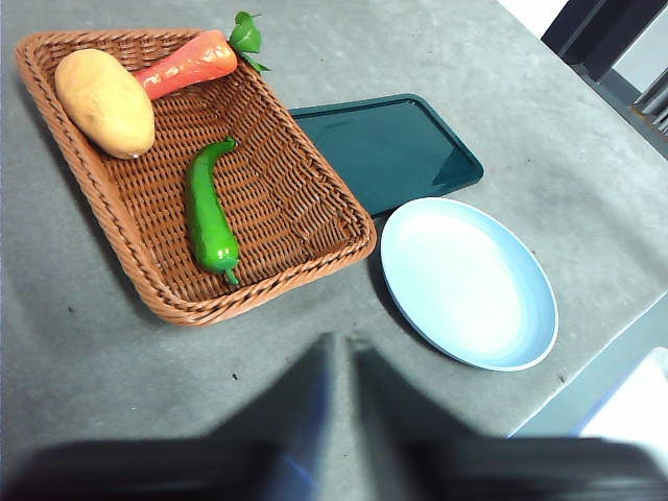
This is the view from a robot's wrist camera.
Operator: How far does the pepper sit to either side of the jaws in m? Round it.
Robot: Probably 0.10 metres to the left.
Operator: sideways offset the brown wicker basket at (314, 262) vs gripper
I need it in m. Round it.
Robot: It's 0.02 metres to the left.
Operator: Give the fingertip-relative position of the potato, gripper frame. I need it in m. Round it.
Robot: About 0.18 metres to the left, 0.05 metres up and 0.26 metres forward.
Operator: What is the projected distance from the fingertips to the pepper along the approach direction in m? Round it.
Robot: Estimated 0.24 metres.
Operator: Tell me how much farther the gripper must advance to line up with the brown wicker basket. I need it in m. Round it.
Robot: That'd be 0.21 metres.
